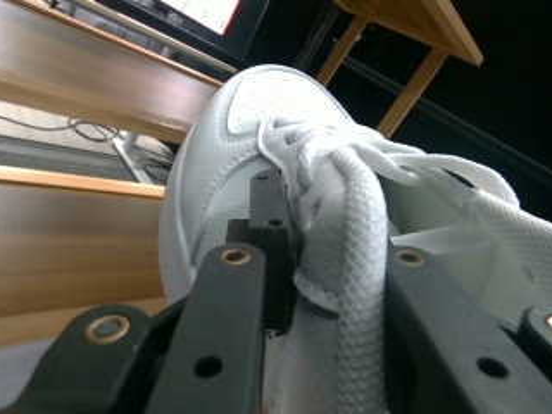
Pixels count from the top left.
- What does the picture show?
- It shows a close-up of a white lace-up shoe between the dark jaws of a gripper, with wooden furniture behind it.
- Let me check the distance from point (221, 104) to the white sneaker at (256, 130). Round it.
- Point (221, 104) and the white sneaker at (256, 130) sit about 0.03 m from each other.
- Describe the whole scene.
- A white lace-up shoe fills the middle of the view, with the dark jaws of a gripper reaching in from the bottom edge. Behind it are wooden surfaces on the left, a wooden piece with legs at the upper right, and part of a screen at the top. Some cables are visible on the left, and the background on the right is very dark.
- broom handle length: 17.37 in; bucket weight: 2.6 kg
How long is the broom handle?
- The broom handle is 17.37 in long.
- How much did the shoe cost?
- I can't tell the shoe's price from the photo.
